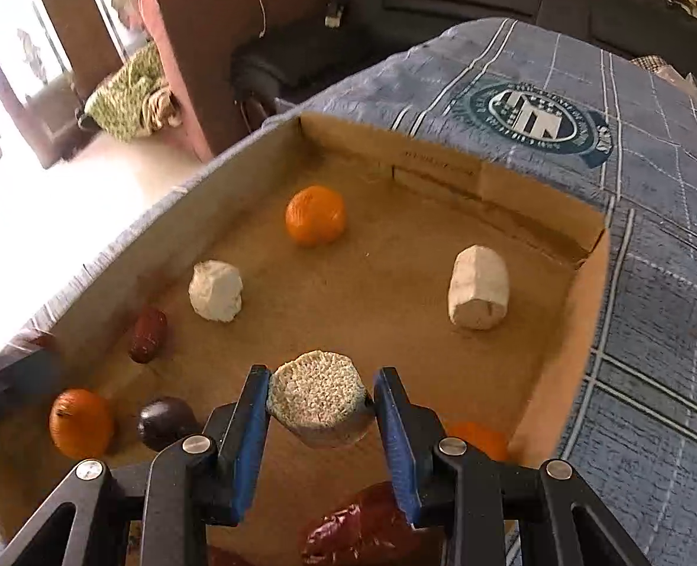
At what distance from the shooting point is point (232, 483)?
6.8 centimetres

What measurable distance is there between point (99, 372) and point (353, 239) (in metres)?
0.16

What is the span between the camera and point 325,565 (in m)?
0.09

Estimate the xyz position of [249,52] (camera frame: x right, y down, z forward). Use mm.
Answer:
(-349, -853, 1111)

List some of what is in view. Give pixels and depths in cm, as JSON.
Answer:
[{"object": "pale round chunk", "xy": [317, 400], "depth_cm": 10.5}, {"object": "dark plum", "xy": [166, 421], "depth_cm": 12.7}, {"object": "shallow cardboard box", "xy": [562, 205], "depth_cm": 15.6}]

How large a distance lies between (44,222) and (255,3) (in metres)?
1.74

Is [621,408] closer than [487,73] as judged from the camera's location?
Yes

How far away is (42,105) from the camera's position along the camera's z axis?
5.926ft

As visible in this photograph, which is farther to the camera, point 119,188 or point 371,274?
point 119,188

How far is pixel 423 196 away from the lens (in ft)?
0.69

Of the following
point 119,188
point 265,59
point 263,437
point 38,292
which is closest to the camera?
point 263,437

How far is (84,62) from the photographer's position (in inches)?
74.18

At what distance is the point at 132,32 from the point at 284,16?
6.880 feet

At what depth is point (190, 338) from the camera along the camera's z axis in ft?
0.56

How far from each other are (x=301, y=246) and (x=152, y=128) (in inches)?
69.90

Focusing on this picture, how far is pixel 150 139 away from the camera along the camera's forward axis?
1.87m

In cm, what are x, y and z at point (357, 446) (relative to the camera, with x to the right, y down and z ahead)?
(0.4, 6.5, 13.4)

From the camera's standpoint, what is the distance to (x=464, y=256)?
15.7 cm
